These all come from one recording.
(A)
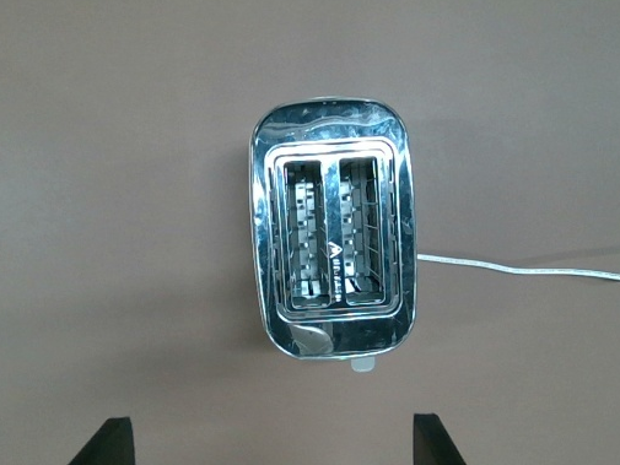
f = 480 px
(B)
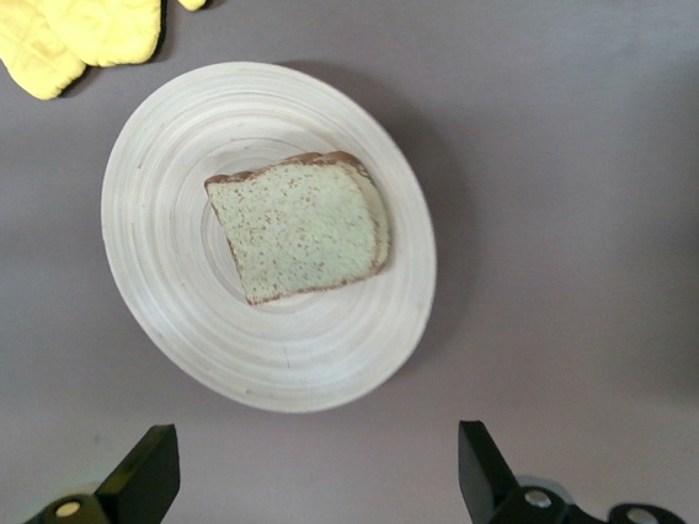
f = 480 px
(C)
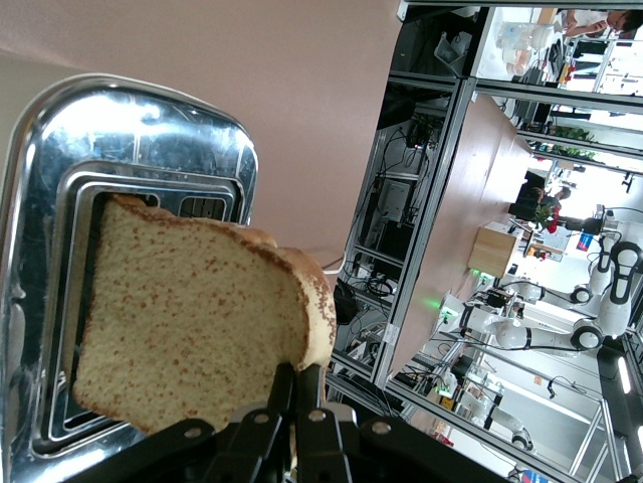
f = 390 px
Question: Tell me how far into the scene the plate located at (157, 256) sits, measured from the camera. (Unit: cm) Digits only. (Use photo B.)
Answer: 44.0

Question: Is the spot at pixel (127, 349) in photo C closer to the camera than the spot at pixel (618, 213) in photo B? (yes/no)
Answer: yes

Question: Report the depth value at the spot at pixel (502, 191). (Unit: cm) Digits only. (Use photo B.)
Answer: 35.7

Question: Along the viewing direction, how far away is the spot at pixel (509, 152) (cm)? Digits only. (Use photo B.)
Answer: 34.6

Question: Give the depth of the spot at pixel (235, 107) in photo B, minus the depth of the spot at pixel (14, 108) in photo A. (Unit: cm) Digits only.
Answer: -24.5

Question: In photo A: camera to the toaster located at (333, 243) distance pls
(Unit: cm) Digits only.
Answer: 45.2

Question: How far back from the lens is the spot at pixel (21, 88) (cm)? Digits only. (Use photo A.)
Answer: 60.8

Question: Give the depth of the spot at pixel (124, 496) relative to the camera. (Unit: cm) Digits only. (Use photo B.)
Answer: 11.5

